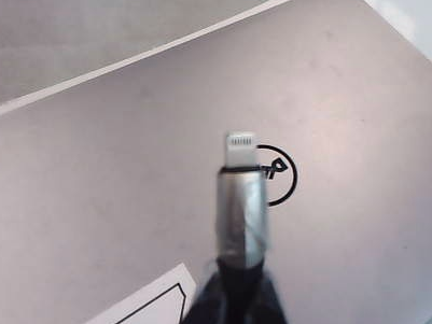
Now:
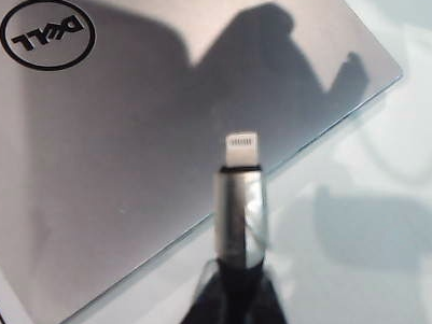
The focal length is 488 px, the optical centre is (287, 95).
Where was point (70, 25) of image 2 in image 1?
[278, 166]
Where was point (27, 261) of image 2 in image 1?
out of view
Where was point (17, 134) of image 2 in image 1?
hidden
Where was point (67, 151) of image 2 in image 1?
[291, 276]
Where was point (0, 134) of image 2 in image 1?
hidden
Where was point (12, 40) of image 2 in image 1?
hidden
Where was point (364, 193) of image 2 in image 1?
out of view
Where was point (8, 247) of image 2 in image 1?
out of view
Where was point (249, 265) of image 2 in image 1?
on the gripper
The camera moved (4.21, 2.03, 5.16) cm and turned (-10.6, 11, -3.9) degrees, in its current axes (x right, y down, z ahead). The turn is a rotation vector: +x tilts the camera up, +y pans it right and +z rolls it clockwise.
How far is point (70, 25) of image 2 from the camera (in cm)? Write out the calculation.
In image 1: (278, 166)
Lens distortion: small
With the camera's turn undone = (278, 166) rotated by (10.6, -11, 3.9) degrees = (181, 72)
Shift in x = 181 - 70 = 111 px
Pixels from centre = 181 - 287 = -106 px
Depth = (focal length * move right - pixels from centre * move ahead) / shift = (488 * 4.21 - (-106) * 5.16) / 111 = (2054.48 - (-546.96)) / 111 = 2601.44 / 111 = 23.4 cm
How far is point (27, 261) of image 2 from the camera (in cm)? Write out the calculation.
In image 1: out of view, so can't triangulate
Estimated depth: about 18.8 cm
